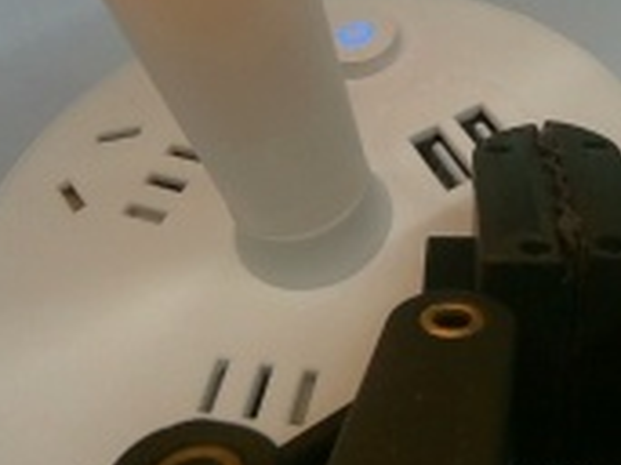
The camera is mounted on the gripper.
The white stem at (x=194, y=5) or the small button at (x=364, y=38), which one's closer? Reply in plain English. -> When the small button at (x=364, y=38) and the white stem at (x=194, y=5) are compared by distance to the camera, the closer is the white stem.
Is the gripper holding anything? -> No, nothing that can be seen
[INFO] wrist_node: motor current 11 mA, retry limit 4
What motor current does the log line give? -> 11 mA
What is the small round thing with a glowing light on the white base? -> A button
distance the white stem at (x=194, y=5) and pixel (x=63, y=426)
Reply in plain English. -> distance from the white stem at (x=194, y=5) to pixel (x=63, y=426) is roughly 6.4 cm
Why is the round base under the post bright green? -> It isn't green; the base is white.
